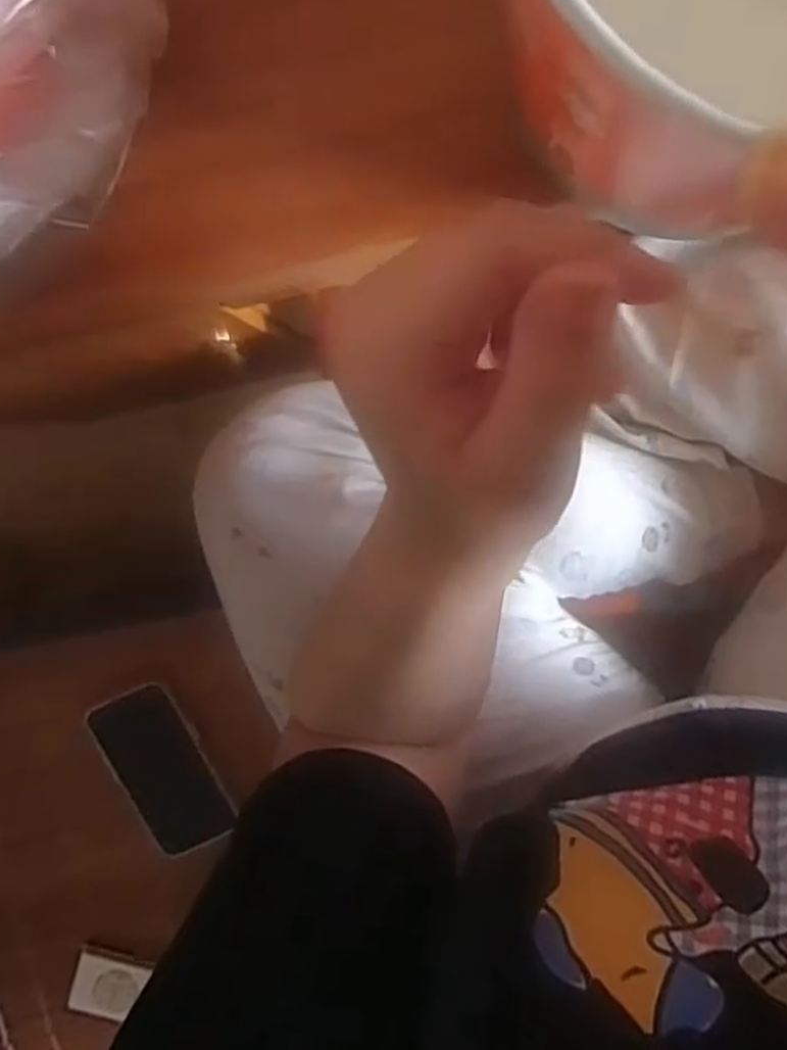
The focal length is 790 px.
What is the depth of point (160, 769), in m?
0.68
